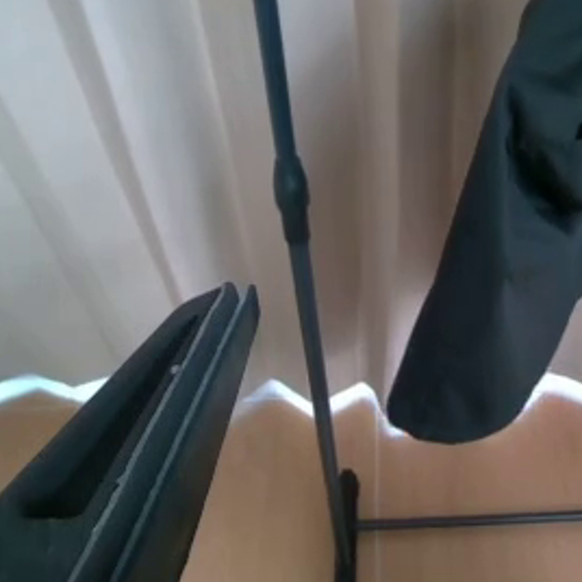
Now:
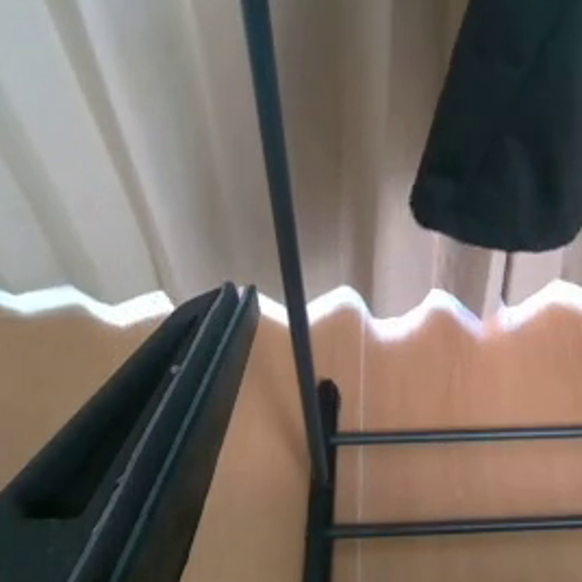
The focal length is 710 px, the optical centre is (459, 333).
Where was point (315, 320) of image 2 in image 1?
[337, 413]
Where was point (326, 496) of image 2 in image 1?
[349, 577]
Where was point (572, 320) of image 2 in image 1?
[561, 408]
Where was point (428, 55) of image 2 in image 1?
[433, 207]
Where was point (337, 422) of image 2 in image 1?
[357, 509]
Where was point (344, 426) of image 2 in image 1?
[362, 514]
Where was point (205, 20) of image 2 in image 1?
[244, 186]
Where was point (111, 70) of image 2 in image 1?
[165, 228]
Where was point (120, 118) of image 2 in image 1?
[171, 263]
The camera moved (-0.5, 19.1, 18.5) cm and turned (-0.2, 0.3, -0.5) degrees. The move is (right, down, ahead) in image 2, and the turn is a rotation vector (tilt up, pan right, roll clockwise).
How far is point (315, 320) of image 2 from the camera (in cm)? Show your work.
Match in image 1: (337, 413)
Lens distortion: small
Without the rotation = (337, 413) rotated by (0.2, -0.3, 0.5) degrees = (333, 409)
Disparity in y = 409 − 320 = 89 px
Pixels from centre = 409 − 333 = 76 px
Depth = (focal length × move down − pixels from centre × move ahead) ÷ disparity = (710 × 19.1 − 76 × 18.5) ÷ 89 = (13561 − 1406) ÷ 89 = 12155 ÷ 89 = 136.6 cm
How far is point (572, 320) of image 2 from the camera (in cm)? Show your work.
Match in image 1: (561, 408)
Lens distortion: small
Without the rotation = (561, 408) rotated by (0.2, -0.3, 0.5) degrees = (557, 406)
Disparity in y = 406 − 320 = 86 px
Pixels from centre = 406 − 333 = 73 px
Depth = (focal length × move down − pixels from centre × move ahead) ÷ disparity = (710 × 19.1 − 73 × 18.5) ÷ 86 = (13561 − 1350.5) ÷ 86 = 12210.5 ÷ 86 = 142.0 cm
